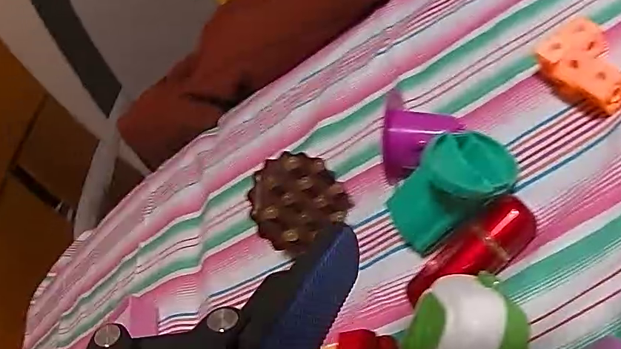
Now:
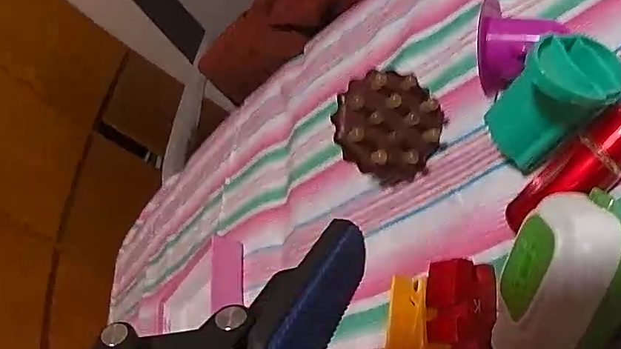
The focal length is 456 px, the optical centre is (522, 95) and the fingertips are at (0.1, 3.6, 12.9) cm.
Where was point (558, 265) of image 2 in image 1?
[450, 338]
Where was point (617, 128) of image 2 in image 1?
[504, 217]
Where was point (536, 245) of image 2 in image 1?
[431, 320]
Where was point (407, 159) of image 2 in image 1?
[316, 238]
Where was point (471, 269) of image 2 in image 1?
[375, 339]
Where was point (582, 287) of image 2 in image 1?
out of view
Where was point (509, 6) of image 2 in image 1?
[412, 97]
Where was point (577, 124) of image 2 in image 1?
[470, 213]
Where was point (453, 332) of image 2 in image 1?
out of view
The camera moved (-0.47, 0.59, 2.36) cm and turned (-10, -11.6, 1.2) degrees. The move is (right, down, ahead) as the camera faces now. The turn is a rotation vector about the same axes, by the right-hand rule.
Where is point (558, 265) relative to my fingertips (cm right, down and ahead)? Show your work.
Same point in image 1: (450, 338)
Lens distortion: too large to triangulate
Estimated depth ≈ 13.6 cm
Right of the camera ≈ 1.1 cm
Down from the camera ≈ 5.3 cm
Offset = (right, down, depth) - fingertips = (1.1, 5.3, 13.6) - (0.1, 3.6, 12.9) = (1.0, 1.7, 0.7) cm
Is that point where the fingertips would close? maybe
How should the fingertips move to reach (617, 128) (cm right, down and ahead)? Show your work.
Same point in image 1: (504, 217)
Lens distortion: too large to triangulate
Estimated depth ≈ 18.6 cm
Right of the camera = (x - centre x) · depth / focal length = (617 - 522) · 18.6 / 456 = 3.9 cm
Down from the camera = (y - centre y) · depth / focal length = (128 - 95) · 18.6 / 456 = 1.3 cm
Offset = (right, down, depth) - fingertips = (3.9, 1.3, 18.6) - (0.1, 3.6, 12.9) = (3.8, -2.3, 5.7) cm
Is that point where the fingertips would close? no
